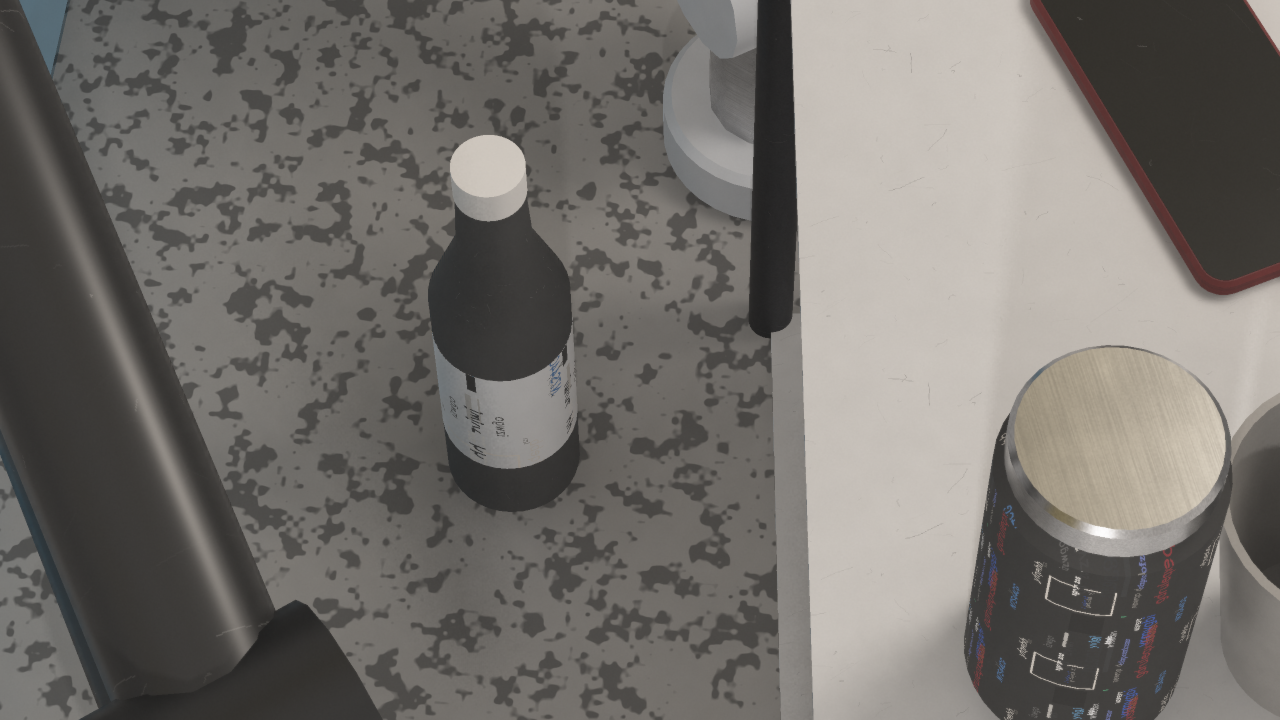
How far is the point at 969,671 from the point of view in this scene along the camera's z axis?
3.579 feet

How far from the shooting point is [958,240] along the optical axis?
3.899 feet

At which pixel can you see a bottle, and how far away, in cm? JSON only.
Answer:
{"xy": [503, 339], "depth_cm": 137.1}

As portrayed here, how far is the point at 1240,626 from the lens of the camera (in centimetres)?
105.4

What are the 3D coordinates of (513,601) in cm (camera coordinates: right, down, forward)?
(-5.6, 10.7, 147.0)

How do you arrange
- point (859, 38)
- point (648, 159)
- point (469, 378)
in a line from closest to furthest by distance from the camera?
1. point (859, 38)
2. point (469, 378)
3. point (648, 159)

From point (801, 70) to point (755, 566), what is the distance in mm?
319

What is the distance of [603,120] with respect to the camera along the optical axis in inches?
63.15

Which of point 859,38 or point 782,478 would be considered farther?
point 782,478

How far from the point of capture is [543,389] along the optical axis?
141.1 centimetres

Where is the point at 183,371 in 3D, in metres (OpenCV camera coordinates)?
(-0.211, 0.005, 1.534)

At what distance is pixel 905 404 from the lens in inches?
45.41

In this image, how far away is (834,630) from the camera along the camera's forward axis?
110.8cm

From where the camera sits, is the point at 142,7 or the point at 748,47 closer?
the point at 748,47

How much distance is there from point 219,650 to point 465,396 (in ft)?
1.93

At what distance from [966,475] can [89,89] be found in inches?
25.02

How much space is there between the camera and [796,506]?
1.49m

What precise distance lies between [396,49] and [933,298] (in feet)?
1.71
